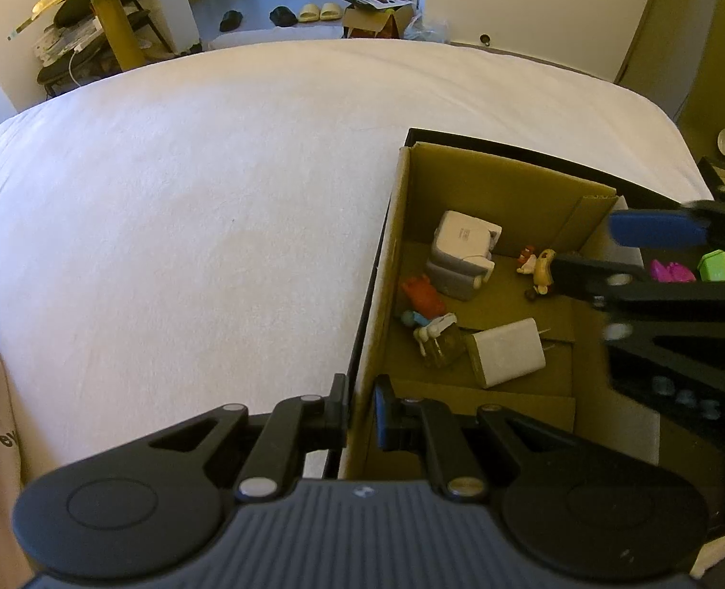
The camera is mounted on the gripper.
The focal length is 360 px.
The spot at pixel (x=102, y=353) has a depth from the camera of 24.9 cm.
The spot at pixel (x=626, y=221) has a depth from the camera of 13.5 cm.
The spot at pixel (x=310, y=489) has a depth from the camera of 5.7 cm.
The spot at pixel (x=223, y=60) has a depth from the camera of 44.9 cm.
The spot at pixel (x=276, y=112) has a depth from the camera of 37.2 cm.
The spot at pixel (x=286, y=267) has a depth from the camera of 27.7 cm.
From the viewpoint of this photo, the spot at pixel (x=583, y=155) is 33.6 cm away.
